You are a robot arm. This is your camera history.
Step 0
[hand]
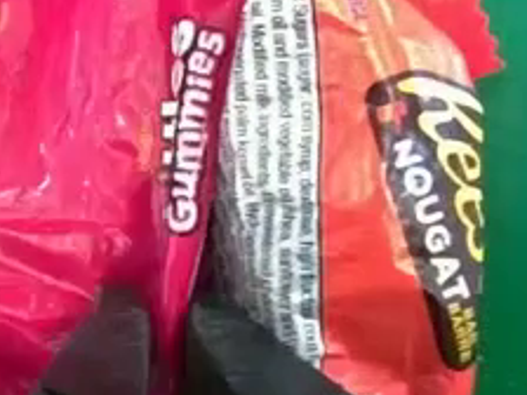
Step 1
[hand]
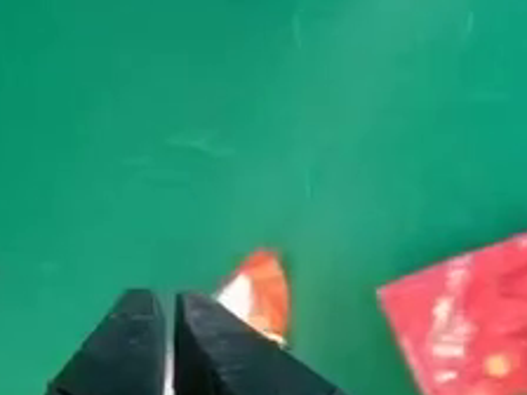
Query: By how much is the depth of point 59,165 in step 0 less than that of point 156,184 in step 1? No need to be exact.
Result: 16 cm
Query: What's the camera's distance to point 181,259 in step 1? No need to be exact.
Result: 25 cm
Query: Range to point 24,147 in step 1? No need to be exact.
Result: 27 cm
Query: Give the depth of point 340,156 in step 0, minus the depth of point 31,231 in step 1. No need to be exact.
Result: -16 cm
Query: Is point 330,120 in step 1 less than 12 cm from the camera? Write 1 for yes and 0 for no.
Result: 0
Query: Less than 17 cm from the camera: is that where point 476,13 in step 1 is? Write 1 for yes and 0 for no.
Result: 0
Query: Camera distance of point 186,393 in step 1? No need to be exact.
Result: 9 cm
